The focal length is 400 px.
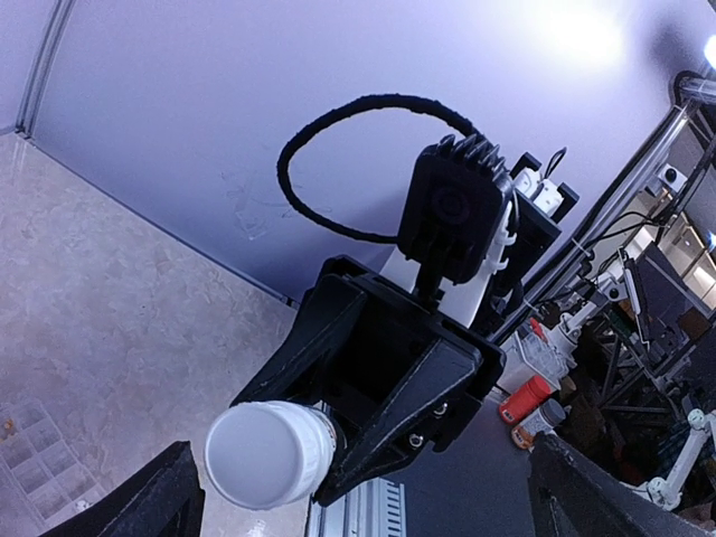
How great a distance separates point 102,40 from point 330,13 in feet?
1.330

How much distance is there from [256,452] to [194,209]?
643 millimetres

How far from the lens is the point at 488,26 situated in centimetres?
50.1

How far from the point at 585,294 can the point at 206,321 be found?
70.9 centimetres

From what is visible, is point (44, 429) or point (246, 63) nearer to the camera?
point (44, 429)

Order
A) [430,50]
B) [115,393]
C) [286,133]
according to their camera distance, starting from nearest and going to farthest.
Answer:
1. [115,393]
2. [430,50]
3. [286,133]

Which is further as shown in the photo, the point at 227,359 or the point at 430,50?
the point at 430,50

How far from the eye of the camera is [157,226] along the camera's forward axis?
584mm

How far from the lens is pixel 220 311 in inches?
21.00

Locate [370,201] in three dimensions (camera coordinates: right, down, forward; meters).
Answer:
(0.019, -0.110, 0.642)

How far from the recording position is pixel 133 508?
0.062 m

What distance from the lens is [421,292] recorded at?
0.597ft

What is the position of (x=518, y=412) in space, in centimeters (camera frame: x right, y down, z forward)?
(32.2, 29.0, 72.1)

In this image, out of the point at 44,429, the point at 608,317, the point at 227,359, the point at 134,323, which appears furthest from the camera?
the point at 608,317

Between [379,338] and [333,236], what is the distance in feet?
1.665

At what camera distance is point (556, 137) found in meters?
0.575

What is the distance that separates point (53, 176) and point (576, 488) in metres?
0.723

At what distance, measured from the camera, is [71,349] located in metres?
0.337

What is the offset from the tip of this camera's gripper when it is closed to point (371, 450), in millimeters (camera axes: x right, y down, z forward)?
(3, 8, 24)

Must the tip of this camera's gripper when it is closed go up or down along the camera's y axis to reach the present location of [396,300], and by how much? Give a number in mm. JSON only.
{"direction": "up", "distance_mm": 37}

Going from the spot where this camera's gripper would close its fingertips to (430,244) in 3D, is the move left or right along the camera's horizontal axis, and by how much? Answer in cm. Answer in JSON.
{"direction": "right", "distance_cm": 2.6}

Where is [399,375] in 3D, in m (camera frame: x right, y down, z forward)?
(0.018, 0.048, 0.174)

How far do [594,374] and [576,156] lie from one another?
3.699m

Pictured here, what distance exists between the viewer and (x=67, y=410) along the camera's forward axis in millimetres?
289

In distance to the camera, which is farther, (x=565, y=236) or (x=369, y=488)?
(x=565, y=236)

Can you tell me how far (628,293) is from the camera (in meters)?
0.584

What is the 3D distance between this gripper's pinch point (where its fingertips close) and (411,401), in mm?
43
